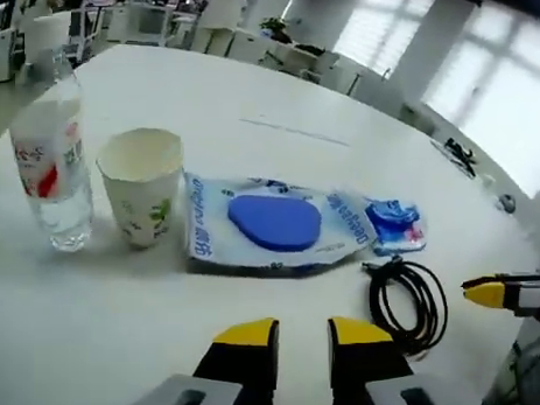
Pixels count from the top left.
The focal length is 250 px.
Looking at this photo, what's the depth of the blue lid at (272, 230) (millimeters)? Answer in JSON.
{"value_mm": 249}

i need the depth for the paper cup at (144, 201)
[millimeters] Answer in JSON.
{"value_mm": 155}

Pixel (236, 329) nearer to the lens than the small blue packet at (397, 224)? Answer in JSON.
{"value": true}

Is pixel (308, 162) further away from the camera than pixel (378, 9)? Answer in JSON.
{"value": false}

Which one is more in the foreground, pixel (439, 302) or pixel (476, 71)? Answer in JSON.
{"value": "pixel (439, 302)"}

